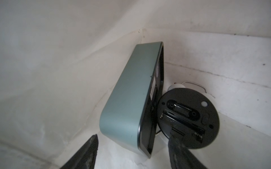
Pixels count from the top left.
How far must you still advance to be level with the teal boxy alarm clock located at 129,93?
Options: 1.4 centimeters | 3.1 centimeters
3.1 centimeters
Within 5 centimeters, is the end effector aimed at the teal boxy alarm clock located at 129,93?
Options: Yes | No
Yes
